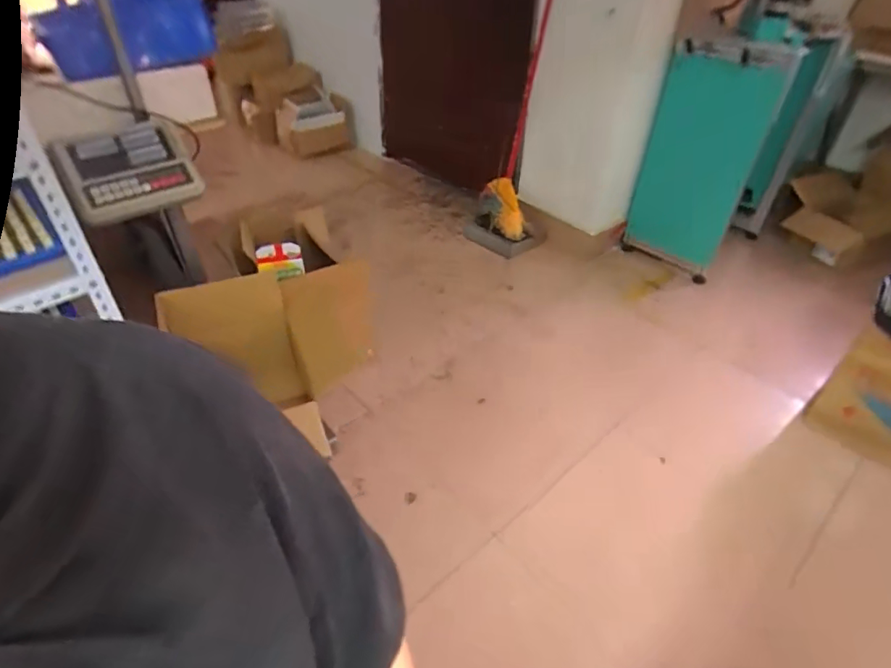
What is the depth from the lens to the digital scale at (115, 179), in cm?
103.6
